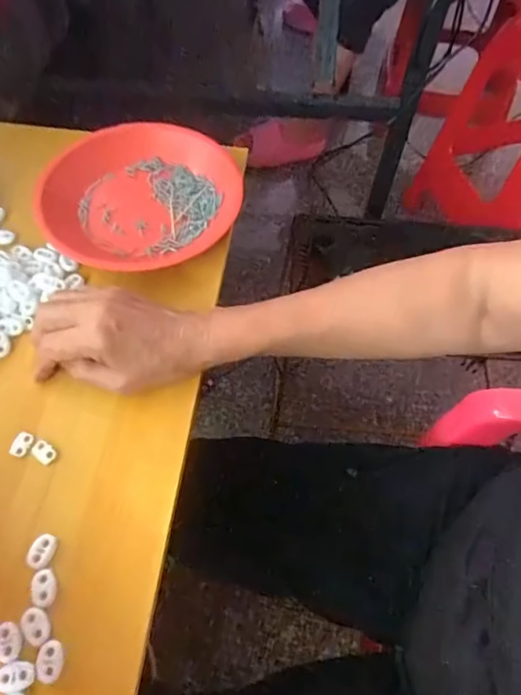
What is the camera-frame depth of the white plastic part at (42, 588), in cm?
33.0
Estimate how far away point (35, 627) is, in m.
0.317
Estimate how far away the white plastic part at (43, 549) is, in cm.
34.2
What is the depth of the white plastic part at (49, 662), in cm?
31.0
